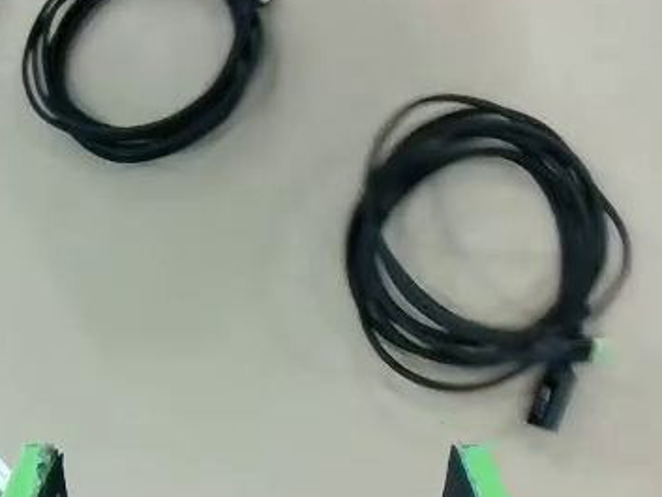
depth reading for the spot at [113, 394] = 14.3 inches
the spot at [439, 436] depth estimate = 13.1 inches
the spot at [507, 27] → the spot at [439, 436] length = 9.0 inches
sensor-to-spot at [225, 152] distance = 15.0 inches
true distance the spot at [113, 394] to the spot at [569, 96] = 12.0 inches
the spot at [569, 96] distance from lens = 14.1 inches
the spot at [192, 152] depth (from camera) = 15.1 inches
the spot at [507, 27] depth from viewpoint = 14.6 inches
